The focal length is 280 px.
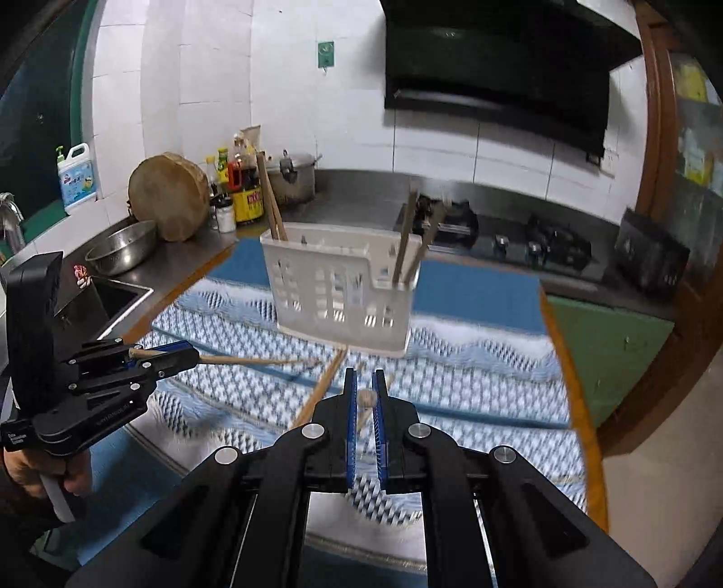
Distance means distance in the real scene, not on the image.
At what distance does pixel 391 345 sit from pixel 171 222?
0.82 m

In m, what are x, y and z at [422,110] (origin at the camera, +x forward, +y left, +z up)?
(0.808, -0.225, 0.715)

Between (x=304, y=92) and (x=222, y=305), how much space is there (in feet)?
3.27

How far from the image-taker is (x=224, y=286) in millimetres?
502

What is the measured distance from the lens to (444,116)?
843mm

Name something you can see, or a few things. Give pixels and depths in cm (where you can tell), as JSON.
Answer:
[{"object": "round chopping block", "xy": [169, 197], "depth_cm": 67.1}, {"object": "steel sink", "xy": [113, 294]}, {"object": "gas hob", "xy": [510, 235]}, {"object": "metal bowl", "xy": [122, 247]}, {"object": "pot", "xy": [289, 177], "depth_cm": 79.6}]

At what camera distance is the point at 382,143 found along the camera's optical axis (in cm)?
96.8

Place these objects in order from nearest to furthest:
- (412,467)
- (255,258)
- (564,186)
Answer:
(412,467) < (255,258) < (564,186)

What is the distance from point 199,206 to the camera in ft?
2.25

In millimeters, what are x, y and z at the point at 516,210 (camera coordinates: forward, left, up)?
(950, -631, 396)

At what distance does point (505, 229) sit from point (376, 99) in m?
0.70

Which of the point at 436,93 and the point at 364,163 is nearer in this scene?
the point at 436,93

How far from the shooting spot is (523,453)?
237mm

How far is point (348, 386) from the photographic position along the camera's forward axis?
0.360ft

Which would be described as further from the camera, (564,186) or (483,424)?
(564,186)

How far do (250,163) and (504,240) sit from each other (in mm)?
820

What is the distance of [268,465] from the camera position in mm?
63

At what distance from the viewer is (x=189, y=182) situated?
0.63 metres
